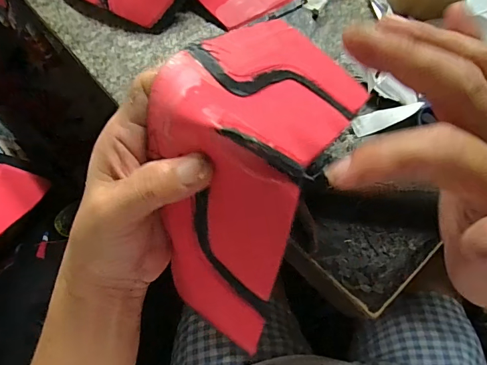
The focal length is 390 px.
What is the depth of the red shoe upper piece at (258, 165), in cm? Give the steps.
Opposite edges: (301, 33), (184, 302)
Actual span ≈ 14.6 cm
Span in pixels = √((301 − 184)² + (302 − 33)²) = 293 px
Distance from the camera = focal length × actual span ÷ span in pixels = 390 × 14.6 ÷ 293 = 19.4 cm
